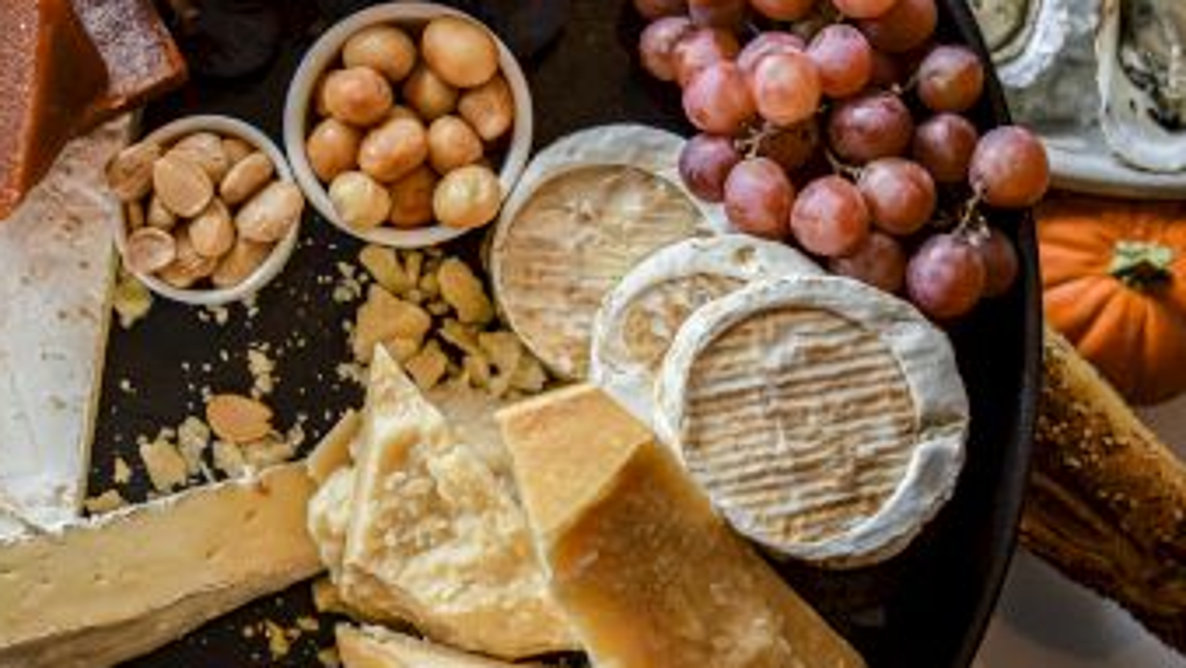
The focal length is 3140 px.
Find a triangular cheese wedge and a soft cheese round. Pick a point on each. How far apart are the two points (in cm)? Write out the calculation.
Triangular cheese wedge: at (432, 533), depth ≈ 81.3 cm
Soft cheese round: at (816, 417), depth ≈ 77.9 cm
Offset in the image plane ≈ 10.0 cm
Depth offset = 81.3 − 77.9 = 3.4 cm
Distance = √(offset in the image plane² + depth offset²) = √(10.0² + 3.4²) = 10.6 cm
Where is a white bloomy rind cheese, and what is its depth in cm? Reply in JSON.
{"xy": [15, 624], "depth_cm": 79.6}
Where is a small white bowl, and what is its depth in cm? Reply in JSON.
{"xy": [330, 61], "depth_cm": 82.7}
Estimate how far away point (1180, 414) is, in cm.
91.5
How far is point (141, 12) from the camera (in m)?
0.804
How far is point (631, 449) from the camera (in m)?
0.773
